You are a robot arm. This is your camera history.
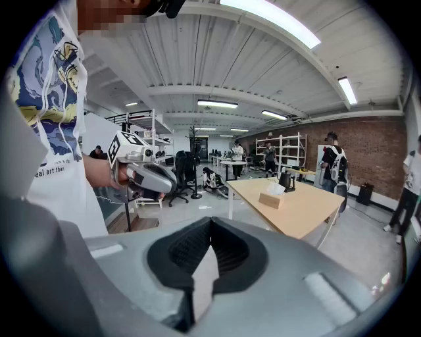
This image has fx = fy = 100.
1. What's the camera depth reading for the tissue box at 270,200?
approximately 0.64 m
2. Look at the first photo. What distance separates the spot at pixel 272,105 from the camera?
approximately 2.64 m
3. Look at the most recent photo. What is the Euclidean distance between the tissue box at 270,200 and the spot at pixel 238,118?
approximately 4.72 m
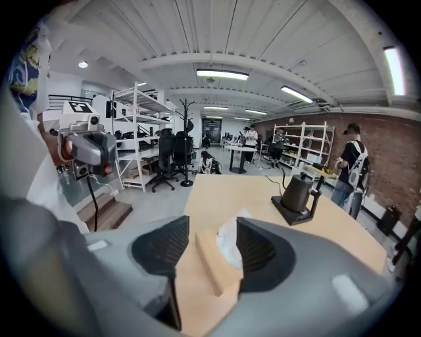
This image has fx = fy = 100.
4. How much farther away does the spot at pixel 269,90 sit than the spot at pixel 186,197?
approximately 1.01 m
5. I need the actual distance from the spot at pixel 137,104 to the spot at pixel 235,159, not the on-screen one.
approximately 4.01 m
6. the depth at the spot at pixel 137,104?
approximately 1.30 m
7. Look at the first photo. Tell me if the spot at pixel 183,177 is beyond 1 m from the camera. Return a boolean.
true
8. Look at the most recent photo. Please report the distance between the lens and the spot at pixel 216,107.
approximately 4.49 m
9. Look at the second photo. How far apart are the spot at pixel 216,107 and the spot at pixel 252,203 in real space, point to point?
approximately 5.12 m
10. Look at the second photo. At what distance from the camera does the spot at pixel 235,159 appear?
approximately 4.46 m
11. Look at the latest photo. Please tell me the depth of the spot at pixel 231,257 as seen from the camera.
approximately 0.17 m
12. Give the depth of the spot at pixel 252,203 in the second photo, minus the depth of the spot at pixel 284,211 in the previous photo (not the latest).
-0.08 m
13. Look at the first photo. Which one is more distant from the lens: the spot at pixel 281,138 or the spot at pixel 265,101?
the spot at pixel 281,138
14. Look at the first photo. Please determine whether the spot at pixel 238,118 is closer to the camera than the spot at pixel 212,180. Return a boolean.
false
